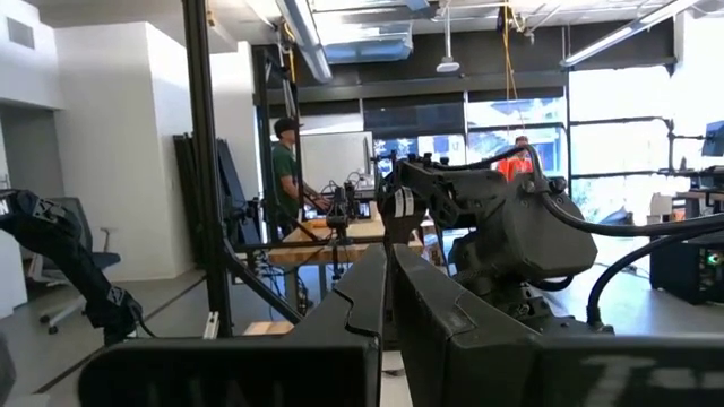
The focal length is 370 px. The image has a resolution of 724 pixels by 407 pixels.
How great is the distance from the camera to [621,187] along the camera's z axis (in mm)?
4526

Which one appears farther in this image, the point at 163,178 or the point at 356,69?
the point at 356,69

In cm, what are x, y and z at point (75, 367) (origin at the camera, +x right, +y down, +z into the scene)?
(-202.7, 117.3, 258.8)

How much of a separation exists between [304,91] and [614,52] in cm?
384.6

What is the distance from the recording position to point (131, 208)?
12.918ft

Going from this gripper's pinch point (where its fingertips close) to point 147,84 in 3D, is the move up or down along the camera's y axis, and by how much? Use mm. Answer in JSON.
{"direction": "up", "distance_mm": 1264}

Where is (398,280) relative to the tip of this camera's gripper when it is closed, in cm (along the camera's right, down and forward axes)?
(-0.1, 0.0, -2.0)

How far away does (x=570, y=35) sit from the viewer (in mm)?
4499

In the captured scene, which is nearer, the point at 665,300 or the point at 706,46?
the point at 665,300

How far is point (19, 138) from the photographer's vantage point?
373.7 centimetres

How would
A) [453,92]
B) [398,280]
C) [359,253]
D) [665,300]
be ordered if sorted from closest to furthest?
[398,280] → [359,253] → [665,300] → [453,92]

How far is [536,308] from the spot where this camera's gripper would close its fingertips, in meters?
0.255

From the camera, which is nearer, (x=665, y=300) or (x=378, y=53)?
(x=665, y=300)

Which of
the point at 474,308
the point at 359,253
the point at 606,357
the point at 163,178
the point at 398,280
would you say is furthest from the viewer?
the point at 163,178

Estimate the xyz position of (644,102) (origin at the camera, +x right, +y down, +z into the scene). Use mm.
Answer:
(3443, -1222, 4430)

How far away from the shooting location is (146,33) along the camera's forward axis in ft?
12.509

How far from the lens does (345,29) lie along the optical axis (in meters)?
3.948

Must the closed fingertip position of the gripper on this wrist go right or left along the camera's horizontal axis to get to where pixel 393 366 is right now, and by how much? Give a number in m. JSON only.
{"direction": "right", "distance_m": 0.054}

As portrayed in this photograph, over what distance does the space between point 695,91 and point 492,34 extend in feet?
7.619

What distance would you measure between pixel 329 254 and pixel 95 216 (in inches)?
136.24

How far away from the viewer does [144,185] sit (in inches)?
154.22

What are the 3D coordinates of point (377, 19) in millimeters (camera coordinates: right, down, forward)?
(164, -1840, 3688)

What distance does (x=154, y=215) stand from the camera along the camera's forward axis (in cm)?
393.6

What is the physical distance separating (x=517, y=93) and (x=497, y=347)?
204.40 inches

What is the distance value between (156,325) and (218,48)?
2.969m

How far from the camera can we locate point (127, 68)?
3.835 metres

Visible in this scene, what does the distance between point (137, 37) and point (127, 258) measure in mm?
2346
